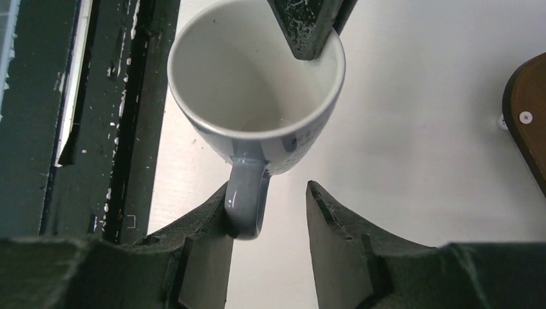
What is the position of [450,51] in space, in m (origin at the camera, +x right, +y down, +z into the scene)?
(0.174, -0.103, 0.274)

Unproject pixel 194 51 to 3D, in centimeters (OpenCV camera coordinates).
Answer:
(-3.4, -4.4, 11.7)

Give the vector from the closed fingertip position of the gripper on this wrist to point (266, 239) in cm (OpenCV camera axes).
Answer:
(-0.7, 6.4, 11.7)

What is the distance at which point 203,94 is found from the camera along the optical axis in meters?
0.127

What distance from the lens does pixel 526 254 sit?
1.32 inches

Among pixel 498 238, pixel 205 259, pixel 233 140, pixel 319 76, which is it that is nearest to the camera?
pixel 205 259

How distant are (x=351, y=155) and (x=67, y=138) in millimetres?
280

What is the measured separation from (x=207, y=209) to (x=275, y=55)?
0.269ft

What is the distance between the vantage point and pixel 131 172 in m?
0.277

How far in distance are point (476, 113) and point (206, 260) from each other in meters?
0.300

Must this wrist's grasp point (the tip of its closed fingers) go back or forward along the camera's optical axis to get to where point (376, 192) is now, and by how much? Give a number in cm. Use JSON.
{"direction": "forward", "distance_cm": 11.8}

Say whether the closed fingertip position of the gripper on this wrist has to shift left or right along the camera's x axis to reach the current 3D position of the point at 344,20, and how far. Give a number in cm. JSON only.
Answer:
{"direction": "right", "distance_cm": 2.9}

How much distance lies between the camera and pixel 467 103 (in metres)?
0.271

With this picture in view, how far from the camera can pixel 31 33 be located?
0.275m

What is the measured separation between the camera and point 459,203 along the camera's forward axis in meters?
0.266

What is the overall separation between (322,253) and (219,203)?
42 mm

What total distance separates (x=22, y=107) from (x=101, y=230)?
14.5 cm

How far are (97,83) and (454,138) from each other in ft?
1.171

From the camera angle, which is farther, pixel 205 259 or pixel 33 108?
pixel 33 108

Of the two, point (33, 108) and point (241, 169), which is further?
point (33, 108)

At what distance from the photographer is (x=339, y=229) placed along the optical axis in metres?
0.083

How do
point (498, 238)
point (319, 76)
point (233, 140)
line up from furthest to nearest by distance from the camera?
point (498, 238) → point (319, 76) → point (233, 140)

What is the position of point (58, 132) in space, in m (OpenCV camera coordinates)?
(-0.214, -0.021, 0.271)

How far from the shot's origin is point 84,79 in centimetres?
27.5

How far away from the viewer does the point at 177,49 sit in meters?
0.109

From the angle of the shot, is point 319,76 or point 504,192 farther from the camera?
point 504,192

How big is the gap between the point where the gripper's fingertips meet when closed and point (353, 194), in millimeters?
142
